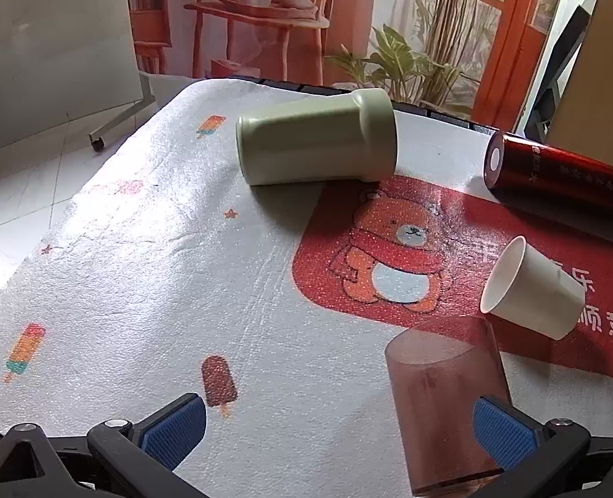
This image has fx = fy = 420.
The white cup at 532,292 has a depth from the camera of 10 in.
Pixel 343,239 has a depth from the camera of 14 in.
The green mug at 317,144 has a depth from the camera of 14 in.
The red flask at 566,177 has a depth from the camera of 14 in.
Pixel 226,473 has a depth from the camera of 9 in.
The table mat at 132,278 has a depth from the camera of 13 in.
